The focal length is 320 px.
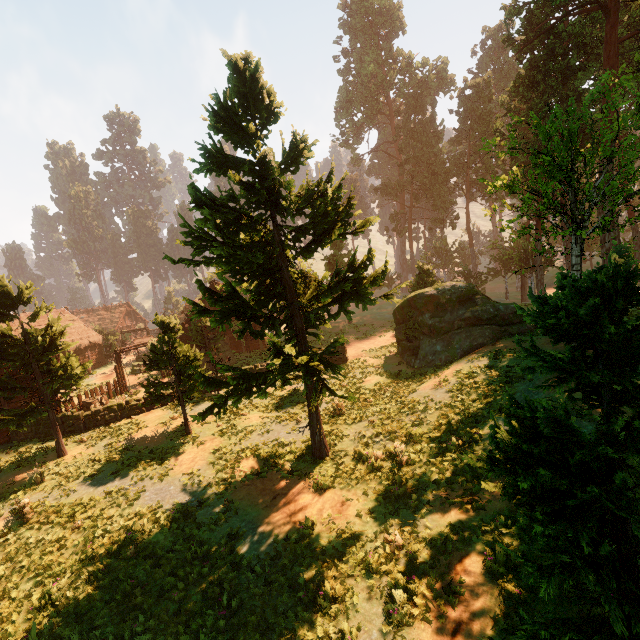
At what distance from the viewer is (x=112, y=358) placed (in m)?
42.2

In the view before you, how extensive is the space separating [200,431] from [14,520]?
23.4 ft

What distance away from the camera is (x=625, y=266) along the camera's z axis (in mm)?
3244

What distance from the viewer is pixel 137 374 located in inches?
1267

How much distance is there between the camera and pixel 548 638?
3760 millimetres

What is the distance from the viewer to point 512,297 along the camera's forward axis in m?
45.5

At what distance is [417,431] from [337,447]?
3341 millimetres

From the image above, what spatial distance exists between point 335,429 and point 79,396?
18.8 m

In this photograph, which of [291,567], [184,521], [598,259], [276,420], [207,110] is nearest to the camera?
[291,567]

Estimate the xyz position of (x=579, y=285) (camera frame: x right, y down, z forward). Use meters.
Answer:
(3.15, -0.42, 3.89)

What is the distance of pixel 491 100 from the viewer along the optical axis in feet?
149

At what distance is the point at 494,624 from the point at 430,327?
50.7ft

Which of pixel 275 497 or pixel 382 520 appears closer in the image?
pixel 382 520

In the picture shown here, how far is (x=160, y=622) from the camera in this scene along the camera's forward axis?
8008 mm

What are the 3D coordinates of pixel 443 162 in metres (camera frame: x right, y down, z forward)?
(17.23, -21.98, 44.66)

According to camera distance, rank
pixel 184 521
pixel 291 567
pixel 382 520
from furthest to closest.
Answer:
1. pixel 184 521
2. pixel 382 520
3. pixel 291 567

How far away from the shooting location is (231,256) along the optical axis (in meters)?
10.4

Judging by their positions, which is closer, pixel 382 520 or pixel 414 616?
pixel 414 616

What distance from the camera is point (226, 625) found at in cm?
773

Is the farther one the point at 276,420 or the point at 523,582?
the point at 276,420

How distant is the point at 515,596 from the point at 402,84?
174 ft

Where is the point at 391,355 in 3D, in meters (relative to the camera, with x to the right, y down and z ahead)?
(5.48, 2.72, 24.52)

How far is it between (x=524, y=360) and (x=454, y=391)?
346 centimetres
